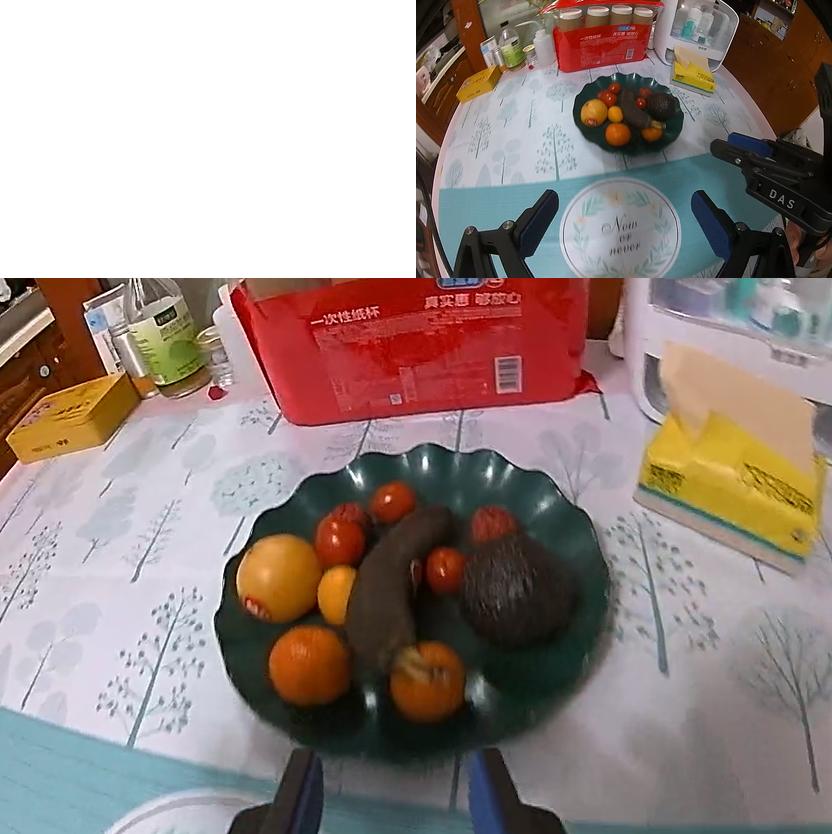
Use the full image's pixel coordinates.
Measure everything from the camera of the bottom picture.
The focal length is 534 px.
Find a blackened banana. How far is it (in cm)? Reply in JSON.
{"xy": [393, 592], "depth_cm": 27.9}
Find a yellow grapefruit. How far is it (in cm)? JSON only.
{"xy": [278, 576], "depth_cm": 30.6}
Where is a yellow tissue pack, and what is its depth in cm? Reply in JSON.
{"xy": [733, 479], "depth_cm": 28.4}
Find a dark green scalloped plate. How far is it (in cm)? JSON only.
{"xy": [577, 540], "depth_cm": 31.5}
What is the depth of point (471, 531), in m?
0.35
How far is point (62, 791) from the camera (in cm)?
29.4
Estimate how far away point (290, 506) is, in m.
0.37
